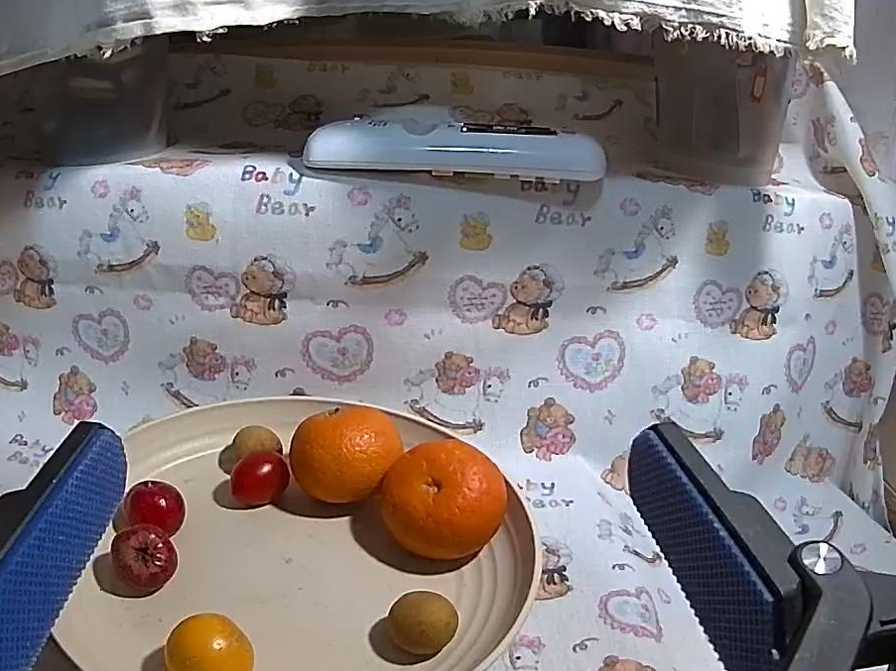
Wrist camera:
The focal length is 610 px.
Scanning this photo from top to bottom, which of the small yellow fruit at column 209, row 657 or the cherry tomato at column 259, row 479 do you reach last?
the small yellow fruit

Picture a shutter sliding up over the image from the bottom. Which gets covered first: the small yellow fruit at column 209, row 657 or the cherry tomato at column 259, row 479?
the small yellow fruit

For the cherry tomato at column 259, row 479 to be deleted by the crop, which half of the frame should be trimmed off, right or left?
left

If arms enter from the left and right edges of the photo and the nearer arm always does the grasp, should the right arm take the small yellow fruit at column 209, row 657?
no

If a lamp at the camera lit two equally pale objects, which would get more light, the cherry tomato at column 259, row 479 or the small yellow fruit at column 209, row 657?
the small yellow fruit

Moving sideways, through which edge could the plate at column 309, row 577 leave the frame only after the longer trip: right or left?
right

